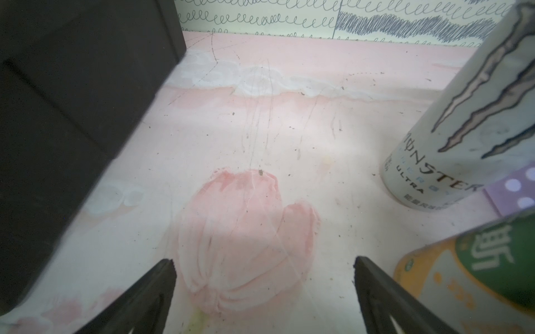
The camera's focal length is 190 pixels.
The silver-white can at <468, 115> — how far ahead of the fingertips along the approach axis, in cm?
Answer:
Counting only the direction the gripper points, the silver-white can at <468, 115> is ahead of the jaw tips by 3.7 cm.
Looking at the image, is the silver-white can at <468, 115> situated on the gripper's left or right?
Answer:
From the hand's current position, the silver-white can at <468, 115> is to the right.
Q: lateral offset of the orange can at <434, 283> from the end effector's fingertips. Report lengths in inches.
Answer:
The left/right displacement of the orange can at <434, 283> relative to the tool tip is 3.4 in to the right.
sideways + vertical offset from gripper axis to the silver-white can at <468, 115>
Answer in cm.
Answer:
To line the gripper up with the silver-white can at <468, 115> in its own frame, it should move 10.9 cm to the right and 6.4 cm up.
